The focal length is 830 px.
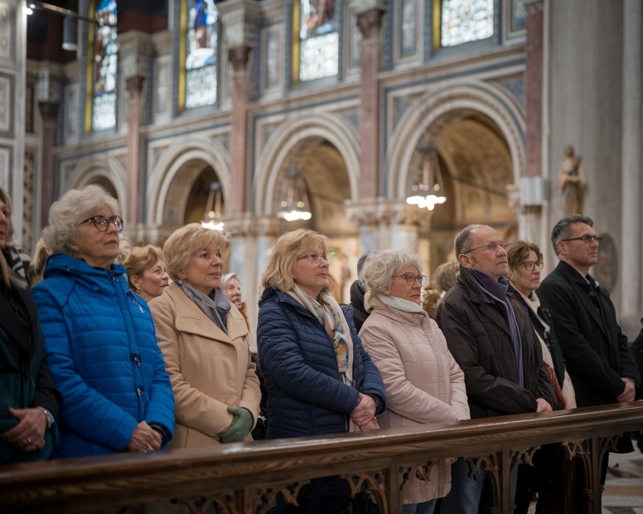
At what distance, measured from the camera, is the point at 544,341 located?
164 inches

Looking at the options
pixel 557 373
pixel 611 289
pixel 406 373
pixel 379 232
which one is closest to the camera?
pixel 406 373

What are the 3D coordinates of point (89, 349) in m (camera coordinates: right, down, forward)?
(-0.78, 0.31, 2.76)

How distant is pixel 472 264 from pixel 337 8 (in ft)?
37.6

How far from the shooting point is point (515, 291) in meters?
4.23

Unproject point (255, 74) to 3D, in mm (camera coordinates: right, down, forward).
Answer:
(-1272, -3527, 15992)

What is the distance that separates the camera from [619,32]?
9.80 metres

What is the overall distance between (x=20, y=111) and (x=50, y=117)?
37.1 ft

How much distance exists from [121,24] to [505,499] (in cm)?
1730

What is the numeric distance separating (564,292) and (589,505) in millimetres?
1270

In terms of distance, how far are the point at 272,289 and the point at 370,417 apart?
0.64 meters

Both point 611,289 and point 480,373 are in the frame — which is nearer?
point 480,373

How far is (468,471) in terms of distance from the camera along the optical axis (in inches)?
135

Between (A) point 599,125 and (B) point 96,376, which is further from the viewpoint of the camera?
(A) point 599,125

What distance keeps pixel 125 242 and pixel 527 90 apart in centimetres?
863

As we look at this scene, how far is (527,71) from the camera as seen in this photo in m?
11.7

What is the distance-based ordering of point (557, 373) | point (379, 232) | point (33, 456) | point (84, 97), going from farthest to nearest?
1. point (84, 97)
2. point (379, 232)
3. point (557, 373)
4. point (33, 456)

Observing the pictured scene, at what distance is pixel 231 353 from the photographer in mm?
3223

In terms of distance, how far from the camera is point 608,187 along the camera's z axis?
385 inches

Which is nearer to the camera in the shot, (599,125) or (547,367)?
(547,367)

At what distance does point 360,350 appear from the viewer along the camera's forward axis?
11.2 ft

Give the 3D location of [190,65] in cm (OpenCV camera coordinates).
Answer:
(-276, -404, 1738)

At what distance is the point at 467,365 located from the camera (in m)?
3.66
